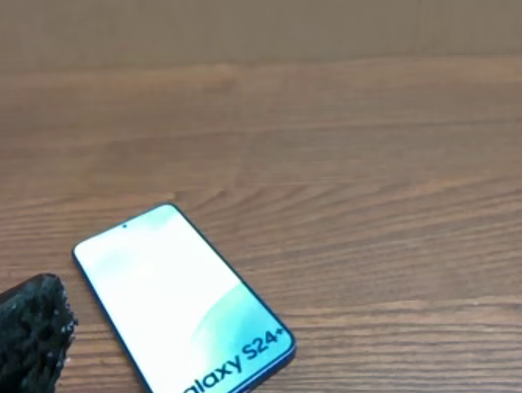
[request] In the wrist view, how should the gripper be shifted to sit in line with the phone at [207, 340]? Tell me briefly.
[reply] Adjust 2.3 inches left and 6.0 inches down.
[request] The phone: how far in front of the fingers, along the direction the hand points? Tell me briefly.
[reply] Roughly 4.8 inches.
